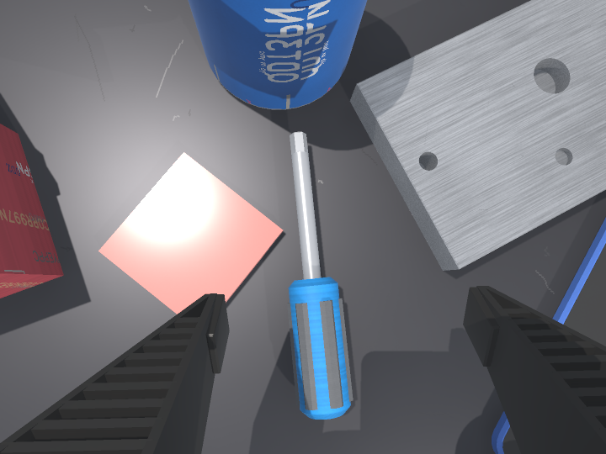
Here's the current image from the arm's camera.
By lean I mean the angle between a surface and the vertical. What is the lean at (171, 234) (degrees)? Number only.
90
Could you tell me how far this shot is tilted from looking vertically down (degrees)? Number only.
8
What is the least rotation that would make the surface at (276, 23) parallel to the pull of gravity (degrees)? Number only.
0
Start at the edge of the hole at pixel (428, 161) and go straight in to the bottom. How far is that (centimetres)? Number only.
1.8
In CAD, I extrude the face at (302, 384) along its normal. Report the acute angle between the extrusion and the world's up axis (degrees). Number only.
66
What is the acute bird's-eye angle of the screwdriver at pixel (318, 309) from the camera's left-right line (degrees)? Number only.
84
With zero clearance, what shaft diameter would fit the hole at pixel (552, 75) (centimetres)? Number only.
1.8
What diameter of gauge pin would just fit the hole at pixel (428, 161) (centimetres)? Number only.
0.9
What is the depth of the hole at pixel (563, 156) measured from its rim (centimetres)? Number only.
0.3
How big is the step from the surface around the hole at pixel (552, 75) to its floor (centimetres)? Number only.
1.1
